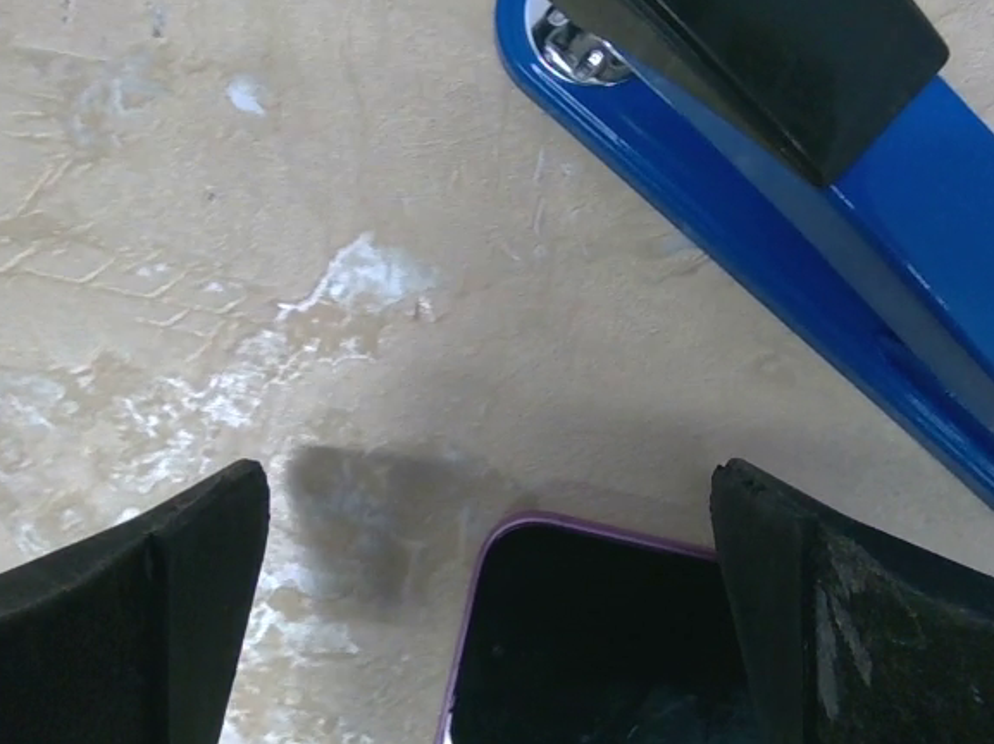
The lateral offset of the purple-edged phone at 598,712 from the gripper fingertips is 2.2 cm right.
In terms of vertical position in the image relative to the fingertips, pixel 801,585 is further down.
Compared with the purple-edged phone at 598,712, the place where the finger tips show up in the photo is higher.
